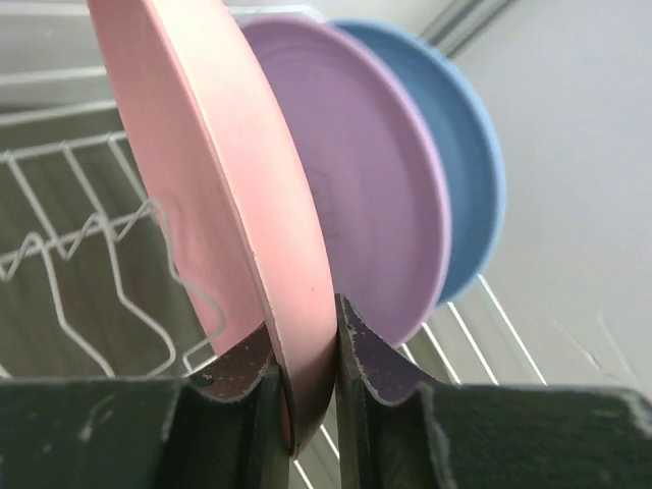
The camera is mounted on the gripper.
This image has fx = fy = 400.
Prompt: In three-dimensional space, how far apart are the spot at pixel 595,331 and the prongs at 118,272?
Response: 37.8 centimeters

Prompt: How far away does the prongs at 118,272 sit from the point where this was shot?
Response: 25.1 centimeters

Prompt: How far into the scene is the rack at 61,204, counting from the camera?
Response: 24.8 centimeters

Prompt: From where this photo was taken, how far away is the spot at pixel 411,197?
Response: 19.3 centimeters

